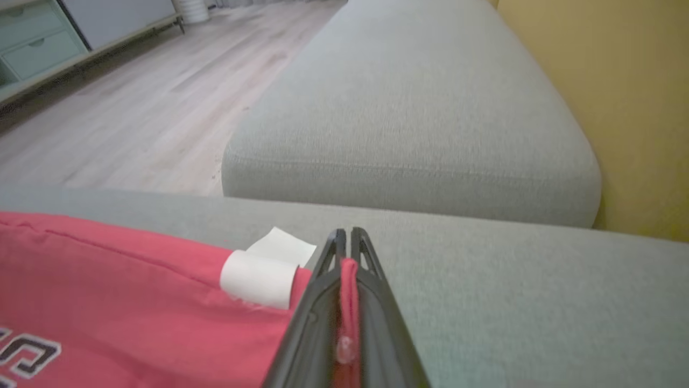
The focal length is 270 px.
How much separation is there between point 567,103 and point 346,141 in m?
0.410

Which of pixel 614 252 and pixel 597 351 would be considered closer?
pixel 597 351

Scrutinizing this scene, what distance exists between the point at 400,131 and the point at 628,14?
35.2cm

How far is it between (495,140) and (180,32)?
3.058m

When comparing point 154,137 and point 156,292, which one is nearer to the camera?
point 156,292

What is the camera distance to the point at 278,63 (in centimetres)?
156.5

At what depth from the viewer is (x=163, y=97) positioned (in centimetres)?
137.8

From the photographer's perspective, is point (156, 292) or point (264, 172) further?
point (264, 172)

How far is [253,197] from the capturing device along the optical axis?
0.397 metres

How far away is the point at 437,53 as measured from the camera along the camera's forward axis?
50.0cm

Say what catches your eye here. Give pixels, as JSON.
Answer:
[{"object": "garment", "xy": [134, 279]}, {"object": "cabinet", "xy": [37, 37]}, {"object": "white label", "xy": [259, 277]}]

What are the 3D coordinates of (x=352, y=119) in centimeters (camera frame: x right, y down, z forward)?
(1.1, -13.7, 38.1)

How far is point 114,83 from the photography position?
63.57 inches

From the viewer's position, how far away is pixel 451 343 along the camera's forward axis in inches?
6.24

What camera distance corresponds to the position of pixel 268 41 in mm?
1894

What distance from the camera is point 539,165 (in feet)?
1.043

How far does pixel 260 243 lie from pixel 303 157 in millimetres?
188

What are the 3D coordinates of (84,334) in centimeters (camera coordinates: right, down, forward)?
(-16.5, 7.6, 16.1)
